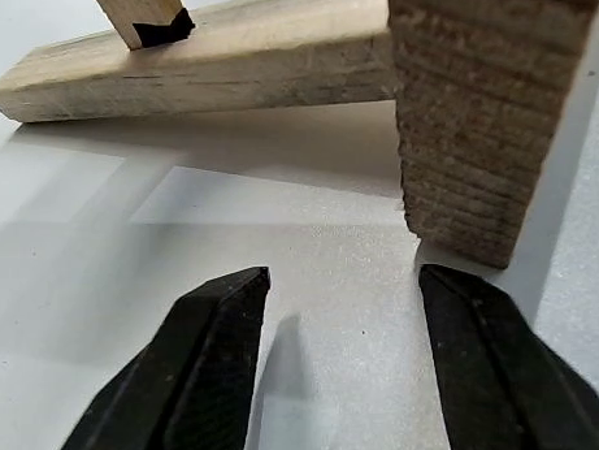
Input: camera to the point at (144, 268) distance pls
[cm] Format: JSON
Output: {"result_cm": 13.9}
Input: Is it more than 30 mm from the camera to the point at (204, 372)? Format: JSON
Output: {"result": true}
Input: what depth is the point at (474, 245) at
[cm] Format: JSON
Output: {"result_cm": 9.7}
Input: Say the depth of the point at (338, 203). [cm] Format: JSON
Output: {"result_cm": 13.1}
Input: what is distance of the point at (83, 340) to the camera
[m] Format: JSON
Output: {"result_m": 0.128}
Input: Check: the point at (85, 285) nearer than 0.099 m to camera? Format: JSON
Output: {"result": false}
